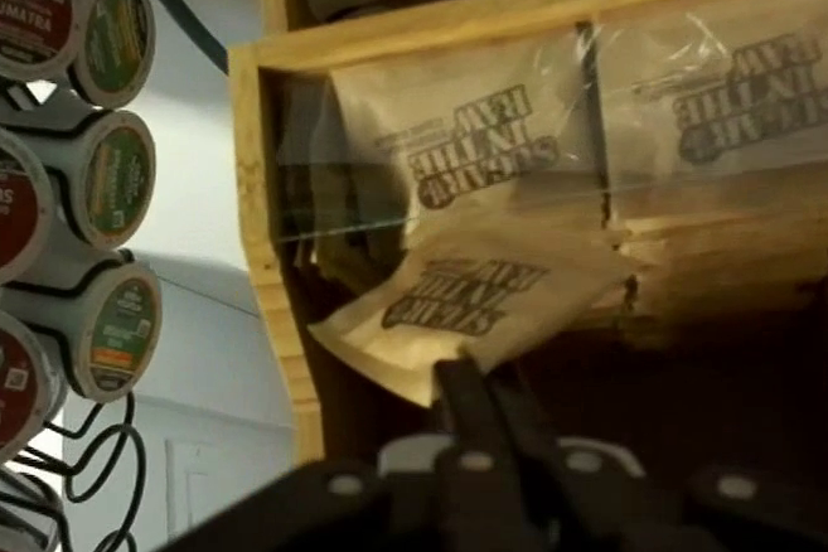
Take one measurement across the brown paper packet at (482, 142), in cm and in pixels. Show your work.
True size ≈ 5.5 cm
Edge pixels: (357, 162), (591, 126)
Size in pixels = √((591 − 357)² + (162 − 126)²) = 237 px
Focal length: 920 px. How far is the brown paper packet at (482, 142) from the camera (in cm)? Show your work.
Distance = focal length × true size / size in pixels = 920 × 5.5 / 237 = 21.4 cm
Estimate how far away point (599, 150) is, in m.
0.216
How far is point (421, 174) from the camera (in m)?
0.223
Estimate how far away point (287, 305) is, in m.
0.220
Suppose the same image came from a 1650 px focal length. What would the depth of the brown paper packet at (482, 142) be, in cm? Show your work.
Distance = focal length × true size / size in pixels = 1650 × 5.5 / 237 = 38.3 cm
